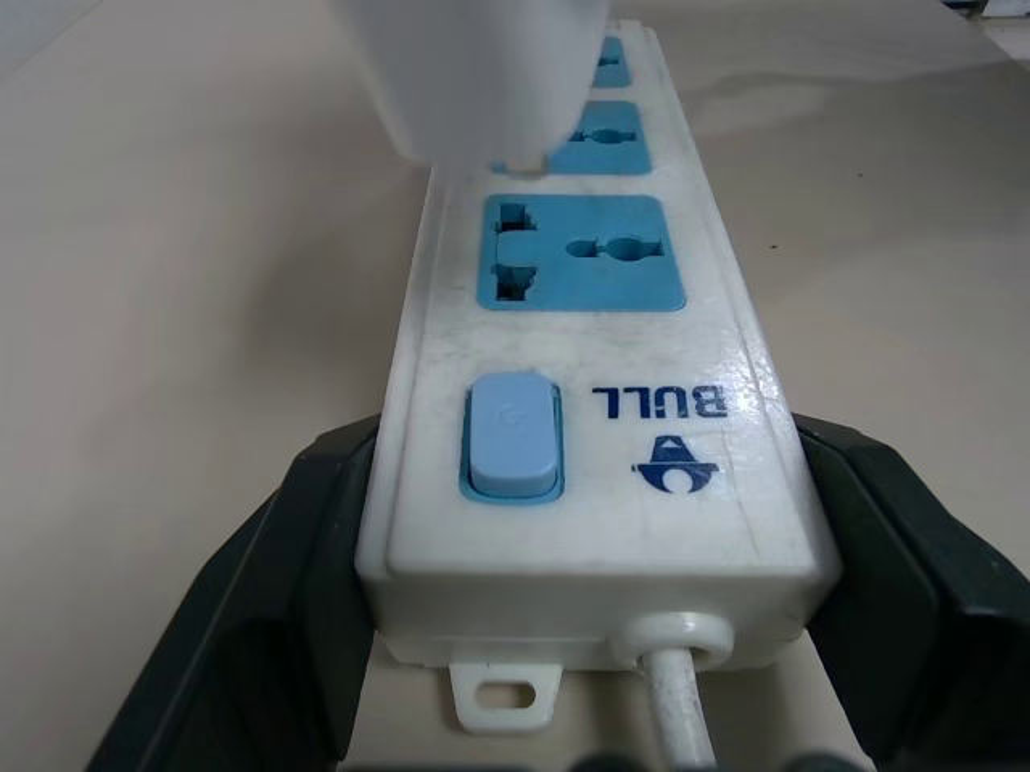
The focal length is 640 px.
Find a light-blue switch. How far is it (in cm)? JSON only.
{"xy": [512, 427], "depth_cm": 8.1}
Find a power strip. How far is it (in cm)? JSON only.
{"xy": [591, 494], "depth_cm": 7.9}
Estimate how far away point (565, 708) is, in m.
0.09
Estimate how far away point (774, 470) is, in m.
0.08
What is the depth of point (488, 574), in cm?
7.3
